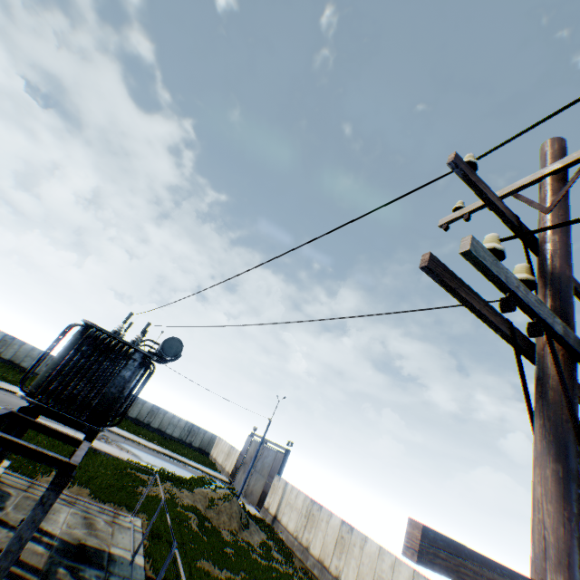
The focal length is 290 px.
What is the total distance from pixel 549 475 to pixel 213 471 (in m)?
43.6

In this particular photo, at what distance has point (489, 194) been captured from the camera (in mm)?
2424

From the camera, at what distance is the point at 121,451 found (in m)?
25.4

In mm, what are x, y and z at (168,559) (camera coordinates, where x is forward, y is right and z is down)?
(8555, -3596, 7953)

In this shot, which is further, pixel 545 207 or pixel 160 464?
pixel 160 464

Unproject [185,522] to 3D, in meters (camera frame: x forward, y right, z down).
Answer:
(16.50, -5.96, 13.23)

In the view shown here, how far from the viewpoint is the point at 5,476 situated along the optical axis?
12617mm

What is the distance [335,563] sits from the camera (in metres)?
18.8

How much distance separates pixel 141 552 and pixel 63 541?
10.5 ft

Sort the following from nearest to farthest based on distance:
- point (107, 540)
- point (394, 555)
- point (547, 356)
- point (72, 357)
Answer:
point (547, 356) < point (72, 357) < point (107, 540) < point (394, 555)

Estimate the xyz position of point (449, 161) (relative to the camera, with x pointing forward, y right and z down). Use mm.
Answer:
(2311, 1267, -1022)

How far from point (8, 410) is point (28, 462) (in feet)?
36.8

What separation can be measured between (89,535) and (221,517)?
439 inches

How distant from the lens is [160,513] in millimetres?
16391

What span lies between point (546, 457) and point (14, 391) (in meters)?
38.8

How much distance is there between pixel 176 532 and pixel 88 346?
12.0 metres

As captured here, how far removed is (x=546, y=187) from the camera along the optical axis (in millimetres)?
2812

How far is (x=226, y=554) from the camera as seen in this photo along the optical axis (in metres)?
15.6

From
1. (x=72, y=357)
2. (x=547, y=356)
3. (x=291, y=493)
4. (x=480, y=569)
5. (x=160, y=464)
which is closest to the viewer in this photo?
(x=480, y=569)

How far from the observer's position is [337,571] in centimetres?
1834

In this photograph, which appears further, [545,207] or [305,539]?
[305,539]

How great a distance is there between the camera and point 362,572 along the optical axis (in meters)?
17.0

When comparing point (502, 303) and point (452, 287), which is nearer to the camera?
point (502, 303)
